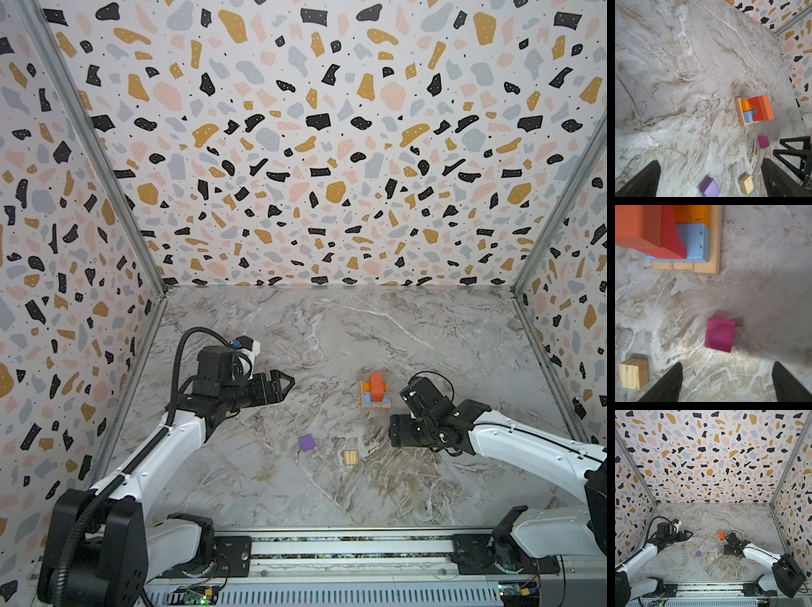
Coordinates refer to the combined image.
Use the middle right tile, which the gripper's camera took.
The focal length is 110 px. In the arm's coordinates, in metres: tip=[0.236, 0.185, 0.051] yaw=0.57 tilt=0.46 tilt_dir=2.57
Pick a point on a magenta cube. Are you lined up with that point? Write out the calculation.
Magenta cube: at (720, 333)
Going straight down, the gripper lands at: (733, 348)
Error right in the image ≈ -0.012 m
Error up in the image ≈ 0.021 m
Image right, in the arm's axes = (cos(yaw), sin(yaw)) = (cos(0.57), sin(0.57)) = (0.842, 0.540)
Image up, in the arm's axes = (-sin(yaw), cos(yaw)) = (-0.540, 0.842)
Move = error right · image right + error up · image up = -0.012 · (0.842, 0.540) + 0.021 · (-0.540, 0.842) = (-0.021, 0.011) m
Goal = tip + move = (0.236, 0.185) + (-0.021, 0.011) = (0.215, 0.196) m
Distance to move = √((-0.021)² + 0.011²) = 0.024 m
Lined up (within 0.02 m)? 0.024 ≥ 0.02, so no
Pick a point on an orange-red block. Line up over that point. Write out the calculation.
Orange-red block: at (627, 223)
Going straight down, the gripper lands at: (733, 348)
Error right in the image ≈ -0.043 m
Error up in the image ≈ 0.092 m
Image right, in the arm's axes = (cos(yaw), sin(yaw)) = (cos(0.57), sin(0.57)) = (0.842, 0.540)
Image up, in the arm's axes = (-sin(yaw), cos(yaw)) = (-0.540, 0.842)
Move = error right · image right + error up · image up = -0.043 · (0.842, 0.540) + 0.092 · (-0.540, 0.842) = (-0.086, 0.054) m
Goal = tip + move = (0.236, 0.185) + (-0.086, 0.054) = (0.150, 0.239) m
Distance to move = √((-0.086)² + 0.054²) = 0.102 m
Lined up before the move (within 0.02 m)? 0.102 ≥ 0.02, so no
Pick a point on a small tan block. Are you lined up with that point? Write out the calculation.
Small tan block: at (633, 373)
Going straight down, the gripper lands at: (733, 348)
Error right in the image ≈ -0.125 m
Error up in the image ≈ -0.033 m
Image right, in the arm's axes = (cos(yaw), sin(yaw)) = (cos(0.57), sin(0.57)) = (0.842, 0.540)
Image up, in the arm's axes = (-sin(yaw), cos(yaw)) = (-0.540, 0.842)
Move = error right · image right + error up · image up = -0.125 · (0.842, 0.540) + (-0.033) · (-0.540, 0.842) = (-0.087, -0.095) m
Goal = tip + move = (0.236, 0.185) + (-0.087, -0.095) = (0.149, 0.090) m
Distance to move = √((-0.087)² + (-0.095)²) = 0.129 m
Lined up (within 0.02 m)? 0.129 ≥ 0.02, so no
